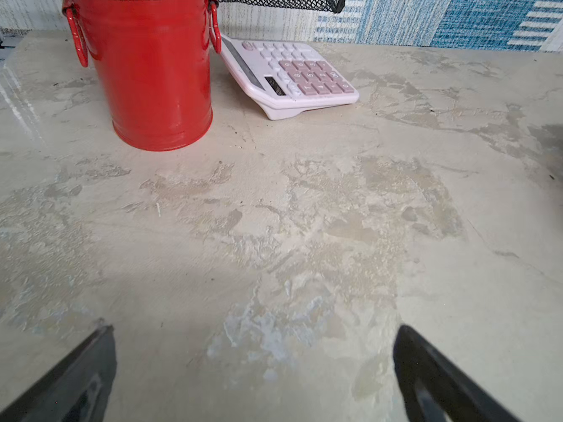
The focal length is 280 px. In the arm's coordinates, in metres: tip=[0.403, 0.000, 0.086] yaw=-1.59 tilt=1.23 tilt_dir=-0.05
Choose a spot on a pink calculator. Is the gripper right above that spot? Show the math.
Pink calculator: pixel (287, 78)
Going straight down, the gripper lands at: (244, 380)
Offset right in the image ~ 0.035 m
Offset up in the image ~ 0.236 m
Image right, in the arm's axes = (cos(yaw), sin(yaw)) = (cos(-1.59), sin(-1.59)) = (-0.019, -1.000)
Image up, in the arm's axes = (-sin(yaw), cos(yaw)) = (1.000, -0.019)
Move = offset right * image right + offset up * image up = 0.035 * (-0.019, -1.000) + 0.236 * (1.000, -0.019) = (0.235, -0.039) m
New position = tip + move = (0.403, 0.000) + (0.235, -0.039) = (0.638, -0.039) m
Length of the move = sqrt(0.235**2 + (-0.039)**2) = 0.238 m
Lined up (within 0.02 m)? 0.238 >= 0.02, so no
